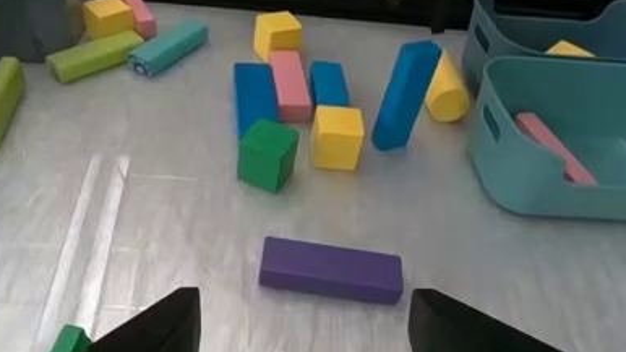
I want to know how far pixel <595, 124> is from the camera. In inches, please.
16.8

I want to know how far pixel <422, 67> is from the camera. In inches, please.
13.7

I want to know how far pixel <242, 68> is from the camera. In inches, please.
16.2

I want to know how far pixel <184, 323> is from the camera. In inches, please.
3.4

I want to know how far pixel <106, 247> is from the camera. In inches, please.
11.1

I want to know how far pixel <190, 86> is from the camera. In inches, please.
16.0

